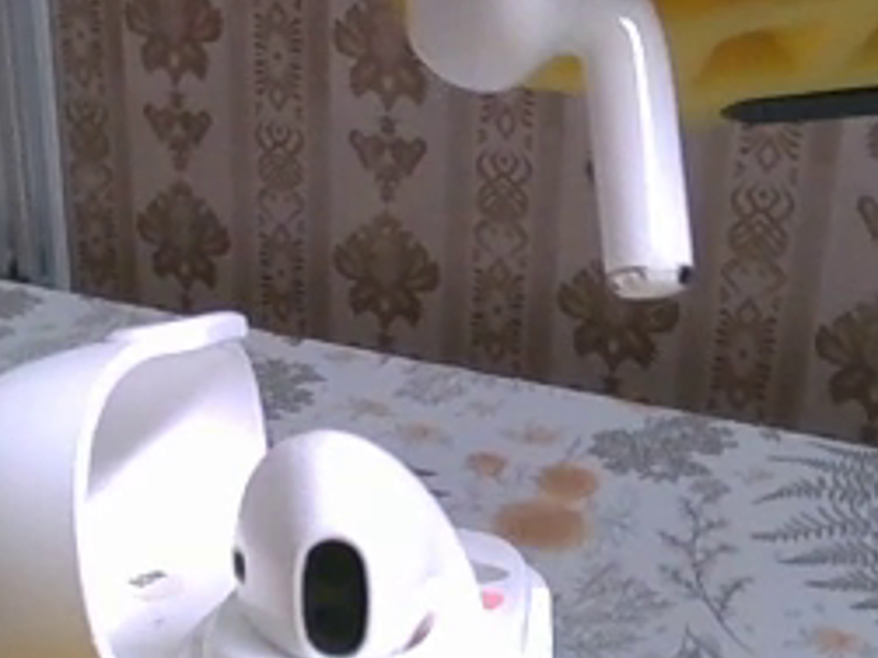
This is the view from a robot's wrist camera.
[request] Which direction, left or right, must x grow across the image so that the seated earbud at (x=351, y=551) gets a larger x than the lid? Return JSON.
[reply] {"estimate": "right"}
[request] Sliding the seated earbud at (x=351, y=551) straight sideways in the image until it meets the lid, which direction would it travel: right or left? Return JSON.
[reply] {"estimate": "left"}
